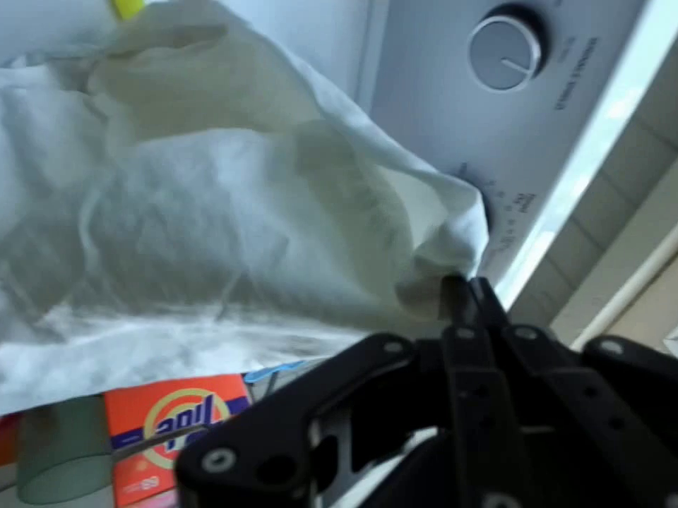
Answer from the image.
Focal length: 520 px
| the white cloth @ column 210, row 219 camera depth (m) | 0.185 |
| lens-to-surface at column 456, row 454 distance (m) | 0.078 |
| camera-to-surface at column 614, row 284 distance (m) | 0.675 |
